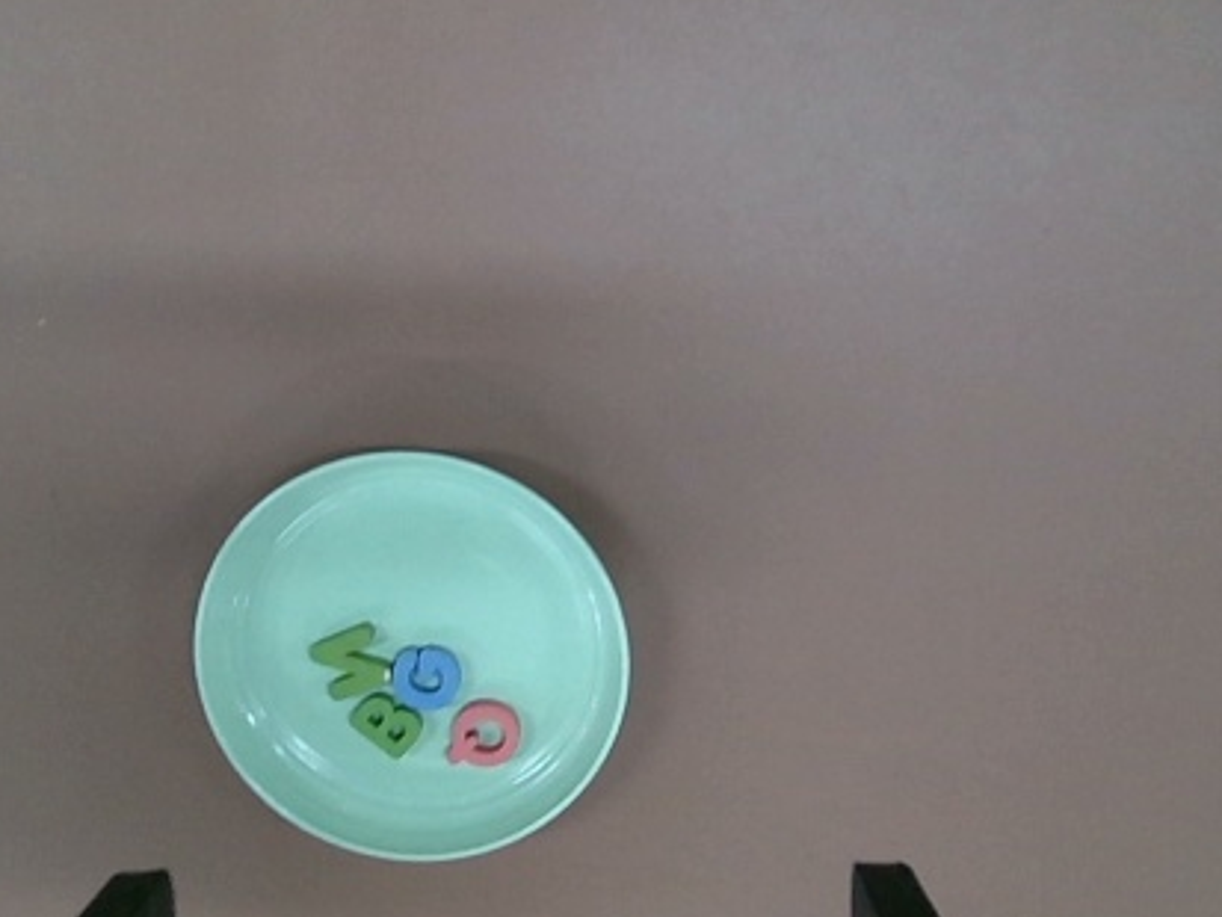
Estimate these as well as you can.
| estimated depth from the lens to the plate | 53.9 centimeters. |
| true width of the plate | 19.7 centimeters. |
